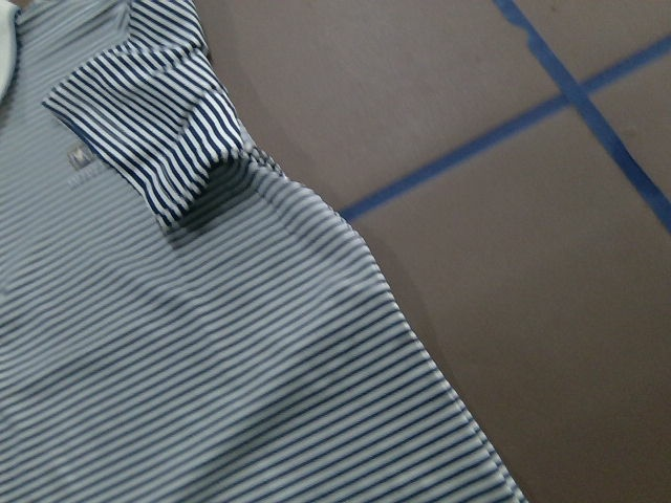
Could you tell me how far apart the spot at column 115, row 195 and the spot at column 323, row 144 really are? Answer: roughly 5.8 inches
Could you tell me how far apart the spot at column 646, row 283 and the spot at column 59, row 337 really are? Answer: roughly 13.7 inches
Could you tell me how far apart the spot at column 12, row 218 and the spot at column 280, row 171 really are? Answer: roughly 7.9 inches
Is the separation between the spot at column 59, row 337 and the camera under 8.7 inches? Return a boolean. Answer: false
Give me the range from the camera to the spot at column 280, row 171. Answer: roughly 12.1 inches
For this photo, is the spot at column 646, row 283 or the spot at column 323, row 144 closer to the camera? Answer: the spot at column 646, row 283
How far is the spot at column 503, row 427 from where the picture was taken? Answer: roughly 9.7 inches
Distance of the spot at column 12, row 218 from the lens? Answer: roughly 13.5 inches
